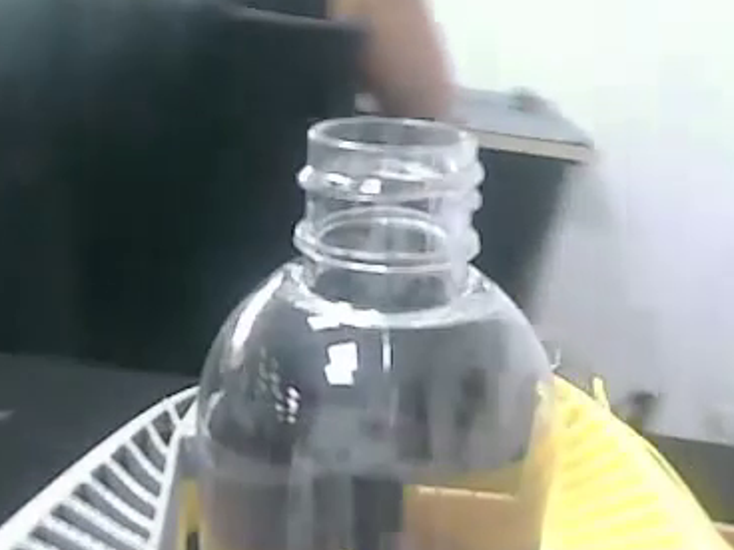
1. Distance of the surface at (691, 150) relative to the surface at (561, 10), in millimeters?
383 mm
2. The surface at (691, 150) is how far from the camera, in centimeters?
169.9 cm
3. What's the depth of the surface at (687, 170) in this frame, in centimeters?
171.3 cm
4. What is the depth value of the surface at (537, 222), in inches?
69.3 in
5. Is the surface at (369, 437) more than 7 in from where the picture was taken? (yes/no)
no
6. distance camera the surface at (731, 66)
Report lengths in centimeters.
161.7 cm
